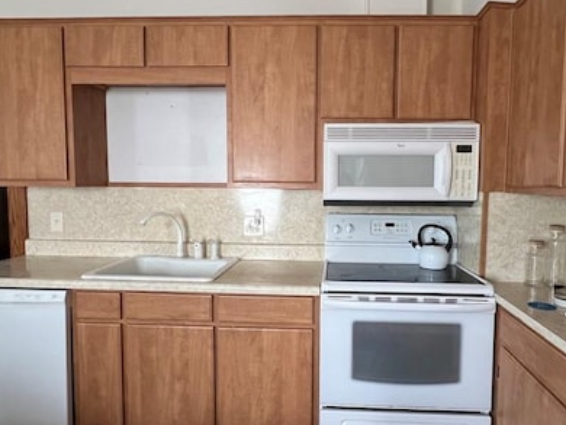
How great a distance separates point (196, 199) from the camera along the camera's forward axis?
9.24 ft

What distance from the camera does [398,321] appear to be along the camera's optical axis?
2.02 meters

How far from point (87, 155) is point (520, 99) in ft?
7.55

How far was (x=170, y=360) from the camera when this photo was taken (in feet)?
7.36

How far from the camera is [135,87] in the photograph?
281 cm

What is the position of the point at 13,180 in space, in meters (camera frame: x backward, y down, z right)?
(-2.60, -0.17, -1.46)

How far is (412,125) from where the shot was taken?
2218 millimetres

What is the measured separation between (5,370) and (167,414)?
0.82m

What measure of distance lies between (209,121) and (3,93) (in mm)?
1075

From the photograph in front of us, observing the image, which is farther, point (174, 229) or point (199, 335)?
point (174, 229)

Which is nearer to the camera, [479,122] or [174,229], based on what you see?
[479,122]

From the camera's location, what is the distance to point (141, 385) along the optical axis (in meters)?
2.27

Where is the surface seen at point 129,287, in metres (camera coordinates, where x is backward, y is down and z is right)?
(-2.24, 0.36, -0.73)

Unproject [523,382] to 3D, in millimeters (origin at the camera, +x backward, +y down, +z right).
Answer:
(-1691, 658, 932)

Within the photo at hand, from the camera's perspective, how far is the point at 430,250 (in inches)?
92.4

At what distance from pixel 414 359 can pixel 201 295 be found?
1.04 m

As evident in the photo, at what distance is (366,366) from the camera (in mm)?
2057

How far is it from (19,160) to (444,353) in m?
2.41

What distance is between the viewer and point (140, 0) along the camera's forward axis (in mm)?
2770

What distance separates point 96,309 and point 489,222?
1.97 meters
